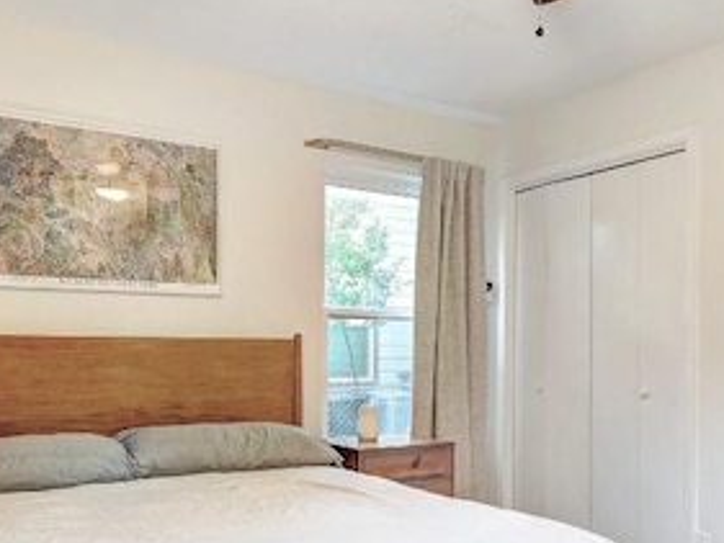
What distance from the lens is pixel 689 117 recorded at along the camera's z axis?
3488mm

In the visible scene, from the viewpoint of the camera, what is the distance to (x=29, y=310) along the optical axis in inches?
131

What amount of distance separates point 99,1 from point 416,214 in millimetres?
1920

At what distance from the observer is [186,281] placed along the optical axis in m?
3.65

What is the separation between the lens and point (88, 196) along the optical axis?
347cm

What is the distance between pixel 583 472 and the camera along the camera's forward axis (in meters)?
3.91

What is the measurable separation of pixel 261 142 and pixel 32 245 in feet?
3.82

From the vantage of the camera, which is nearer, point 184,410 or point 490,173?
point 184,410

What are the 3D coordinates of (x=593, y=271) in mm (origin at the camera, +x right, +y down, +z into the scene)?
(1204, 5, 3940)

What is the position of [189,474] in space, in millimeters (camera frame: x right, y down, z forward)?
(-659, 793, 2998)

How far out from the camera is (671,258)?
11.6 ft

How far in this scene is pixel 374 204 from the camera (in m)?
4.34

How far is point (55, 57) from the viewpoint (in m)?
3.47

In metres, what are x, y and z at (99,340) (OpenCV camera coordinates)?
(-1.08, 0.30, 3.34)

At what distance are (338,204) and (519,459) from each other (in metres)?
1.76

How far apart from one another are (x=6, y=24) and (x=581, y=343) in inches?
117

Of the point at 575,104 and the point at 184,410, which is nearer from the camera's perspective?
the point at 184,410

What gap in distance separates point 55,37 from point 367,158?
153 centimetres

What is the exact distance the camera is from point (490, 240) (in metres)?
4.59

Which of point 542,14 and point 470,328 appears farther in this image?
point 470,328

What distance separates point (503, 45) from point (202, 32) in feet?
4.24
